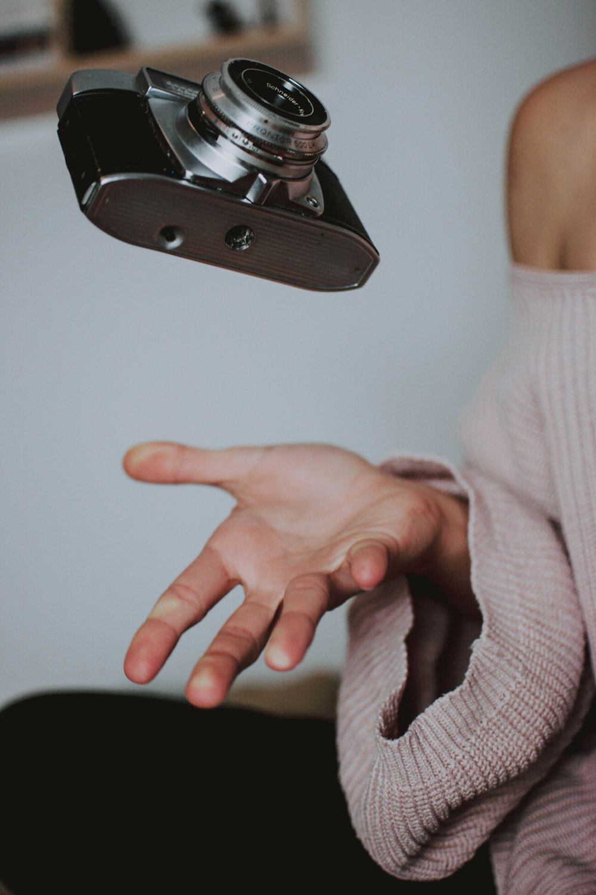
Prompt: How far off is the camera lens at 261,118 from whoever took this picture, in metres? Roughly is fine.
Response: 0.30

